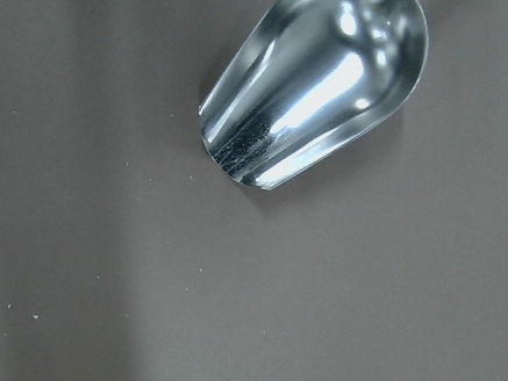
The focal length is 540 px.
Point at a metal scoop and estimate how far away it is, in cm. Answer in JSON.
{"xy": [333, 60], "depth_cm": 33.5}
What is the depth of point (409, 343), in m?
0.372
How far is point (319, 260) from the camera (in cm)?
36.7
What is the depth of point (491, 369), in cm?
37.3
